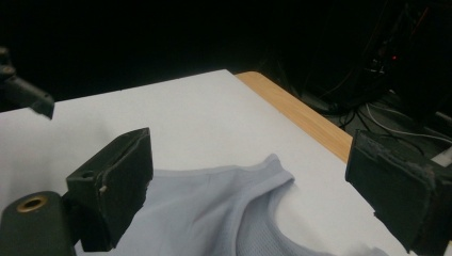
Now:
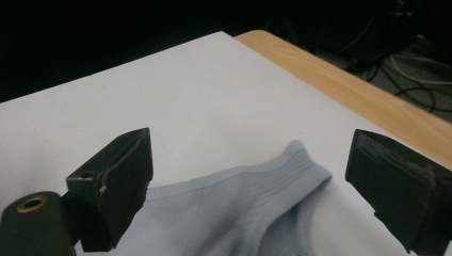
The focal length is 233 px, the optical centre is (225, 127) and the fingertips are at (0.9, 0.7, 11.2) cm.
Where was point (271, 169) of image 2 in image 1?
[255, 169]
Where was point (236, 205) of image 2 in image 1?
[231, 186]
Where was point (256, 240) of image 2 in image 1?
[242, 208]
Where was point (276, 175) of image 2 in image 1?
[258, 173]
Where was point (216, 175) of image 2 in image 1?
[219, 168]
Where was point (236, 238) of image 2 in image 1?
[228, 207]
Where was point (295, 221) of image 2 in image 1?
[268, 203]
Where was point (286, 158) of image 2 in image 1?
[266, 164]
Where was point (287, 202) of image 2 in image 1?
[264, 189]
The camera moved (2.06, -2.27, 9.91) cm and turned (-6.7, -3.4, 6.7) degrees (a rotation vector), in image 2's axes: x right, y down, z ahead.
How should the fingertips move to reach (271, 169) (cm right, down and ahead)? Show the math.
In image 1: (255, 169)
Lens distortion: small
Without the rotation = (255, 169) rotated by (6.7, 3.4, -6.7) degrees = (272, 137)
Shift in y = 137 - 169 = -32 px
Pixels from centre = 137 - 127 = 10 px
Depth = (focal length * move down - pixels from centre * move ahead) / shift = (233 * (-2.27) - 10 * 9.91) / (-32) = (-528.91 - 99.1) / (-32) = -628.01 / (-32) = 19.6 cm
Right of the camera = (x - centre x) * depth / focal length = (271 - 225) * 19.6 / 233 = 3.9 cm
Down from the camera = (y - centre y) * depth / focal length = (169 - 127) * 19.6 / 233 = 3.5 cm
From the fingertips = (right, down, depth) - fingertips = (3.9, 3.5, 19.6) - (0.9, 0.7, 11.2) = (3.0, 2.8, 8.4) cm
Would closing now pinch that exact spot? no
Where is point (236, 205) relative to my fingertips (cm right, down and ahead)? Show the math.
In image 1: (231, 186)
Lens distortion: small
Without the rotation = (231, 186) rotated by (6.7, 3.4, -6.7) degrees = (250, 156)
Shift in y = 156 - 205 = -49 px
Pixels from centre = 156 - 127 = 29 px
Depth = (focal length * move down - pixels from centre * move ahead) / shift = (233 * (-2.27) - 29 * 9.91) / (-49) = (-528.91 - 287.39) / (-49) = -816.3 / (-49) = 16.7 cm
Right of the camera = (x - centre x) * depth / focal length = (236 - 225) * 16.7 / 233 = 0.8 cm
Down from the camera = (y - centre y) * depth / focal length = (205 - 127) * 16.7 / 233 = 5.6 cm
From the fingertips = (right, down, depth) - fingertips = (0.8, 5.6, 16.7) - (0.9, 0.7, 11.2) = (-0.1, 4.9, 5.5) cm
Would closing now pinch that exact spot? no
